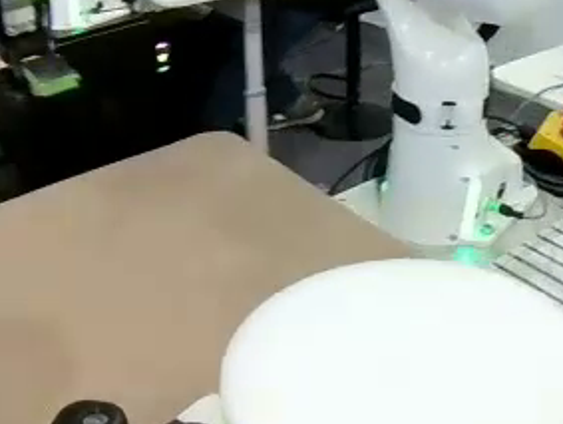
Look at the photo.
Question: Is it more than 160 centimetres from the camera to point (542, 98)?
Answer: no

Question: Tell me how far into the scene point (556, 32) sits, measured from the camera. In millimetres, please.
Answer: It's about 2872 millimetres away.

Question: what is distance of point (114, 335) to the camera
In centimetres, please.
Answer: Approximately 57.0 centimetres.

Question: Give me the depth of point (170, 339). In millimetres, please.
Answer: 563 millimetres or so.

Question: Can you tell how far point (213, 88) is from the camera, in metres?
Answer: Point (213, 88) sits about 2.493 metres away.

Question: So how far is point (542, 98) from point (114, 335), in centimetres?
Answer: Around 80.8 centimetres, point to point.

